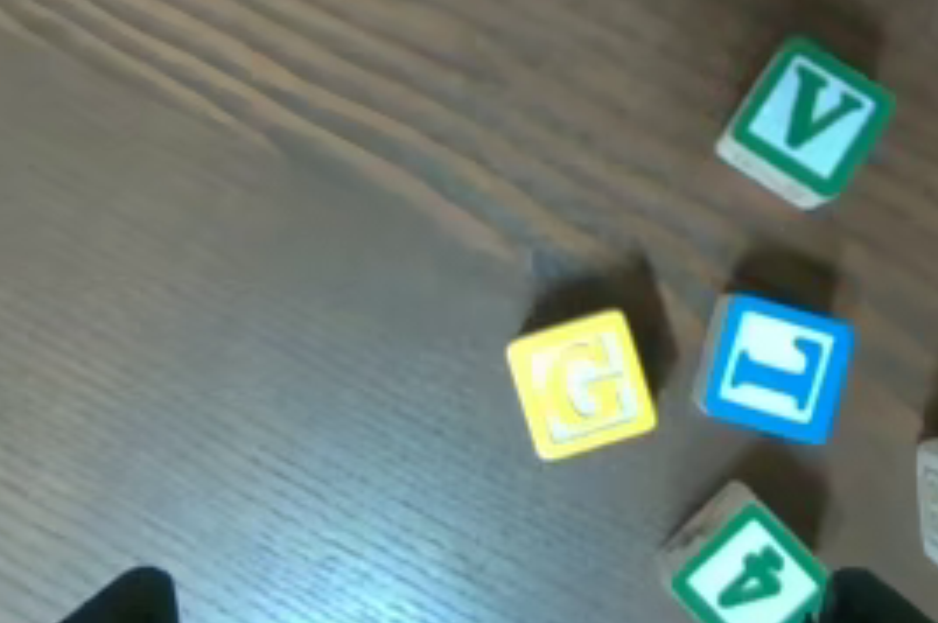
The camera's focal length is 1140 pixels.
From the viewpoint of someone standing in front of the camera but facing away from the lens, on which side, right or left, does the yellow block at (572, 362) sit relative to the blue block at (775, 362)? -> Left
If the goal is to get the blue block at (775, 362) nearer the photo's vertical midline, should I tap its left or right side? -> Right
